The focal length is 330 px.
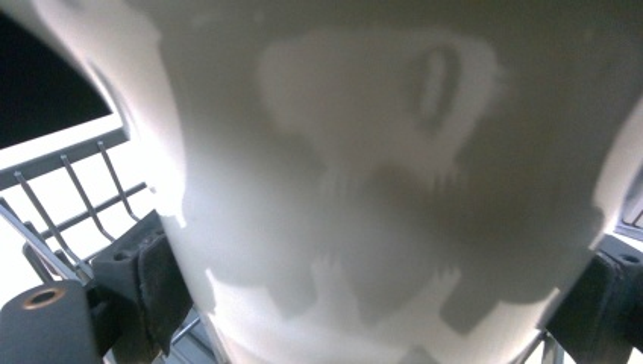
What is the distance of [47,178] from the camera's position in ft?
0.58

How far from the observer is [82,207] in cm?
19.3

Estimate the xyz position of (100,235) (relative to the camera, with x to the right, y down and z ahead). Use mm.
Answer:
(-137, 34, 204)

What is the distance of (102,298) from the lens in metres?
0.07

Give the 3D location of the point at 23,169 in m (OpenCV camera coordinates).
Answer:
(-0.148, -0.006, 0.163)

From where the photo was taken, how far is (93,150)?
0.19m

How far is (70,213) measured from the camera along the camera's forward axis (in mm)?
189

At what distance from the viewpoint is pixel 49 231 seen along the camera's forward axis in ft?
0.59

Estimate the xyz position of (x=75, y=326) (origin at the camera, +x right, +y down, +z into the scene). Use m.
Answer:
(-0.040, 0.024, 0.053)

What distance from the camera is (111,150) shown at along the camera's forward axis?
199 mm

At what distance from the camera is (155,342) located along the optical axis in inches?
2.69

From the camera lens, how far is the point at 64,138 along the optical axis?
0.40 meters
